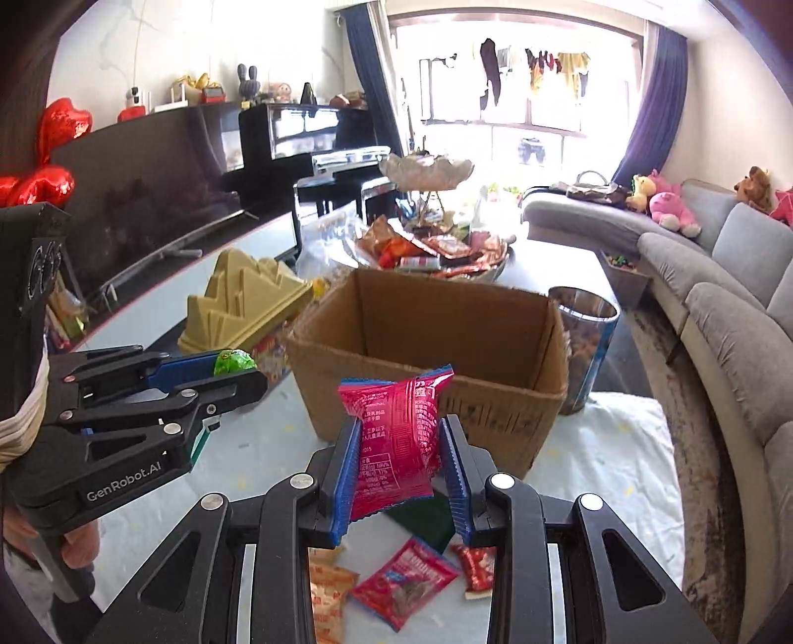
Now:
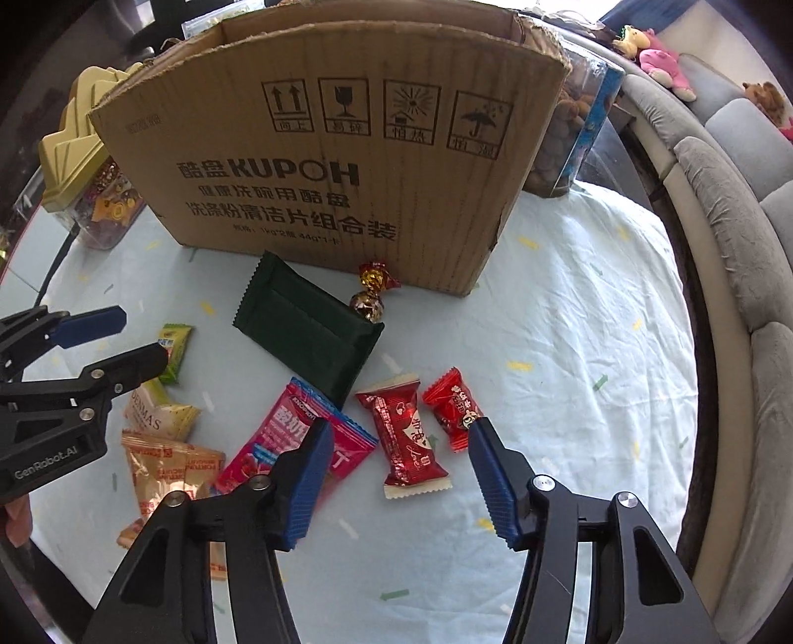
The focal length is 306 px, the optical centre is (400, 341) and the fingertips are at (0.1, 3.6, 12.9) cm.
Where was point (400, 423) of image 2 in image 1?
[477, 559]
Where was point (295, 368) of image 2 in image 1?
[413, 530]
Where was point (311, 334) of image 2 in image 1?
[427, 512]
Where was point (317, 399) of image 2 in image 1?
[428, 547]
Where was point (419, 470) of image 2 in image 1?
[486, 583]
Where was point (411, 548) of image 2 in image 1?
[477, 630]
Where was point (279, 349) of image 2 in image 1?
[401, 519]
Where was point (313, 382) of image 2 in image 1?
[426, 538]
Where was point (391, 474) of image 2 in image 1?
[469, 587]
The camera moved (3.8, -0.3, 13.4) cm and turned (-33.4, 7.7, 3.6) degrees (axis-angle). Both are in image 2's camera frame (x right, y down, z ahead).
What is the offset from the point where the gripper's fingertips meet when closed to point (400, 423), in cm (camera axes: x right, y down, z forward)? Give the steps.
Match in image 1: (477, 559)
Lens distortion: too large to triangulate
Estimated depth ≈ 14.1 cm
Right of the camera = (x − centre x) × depth / focal length = (400 − 400) × 14.1 / 306 = 0.0 cm
Down from the camera = (y − centre y) × depth / focal length = (423 − 341) × 14.1 / 306 = 3.8 cm
From the fingertips = (right, down, depth) − fingertips = (0.0, 3.8, 14.1) − (0.1, 3.6, 12.9) = (-0.1, 0.2, 1.2) cm
Between the fingers? maybe
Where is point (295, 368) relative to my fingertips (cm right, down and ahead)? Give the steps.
Match in image 1: (413, 530)
Lens distortion: too large to triangulate
Estimated depth ≈ 15.8 cm
Right of the camera ≈ -5.7 cm
Down from the camera ≈ 1.5 cm
From the fingertips = (right, down, depth) − fingertips = (-5.7, 1.5, 15.8) − (0.1, 3.6, 12.9) = (-5.8, -2.1, 2.9) cm
Between the fingers? no
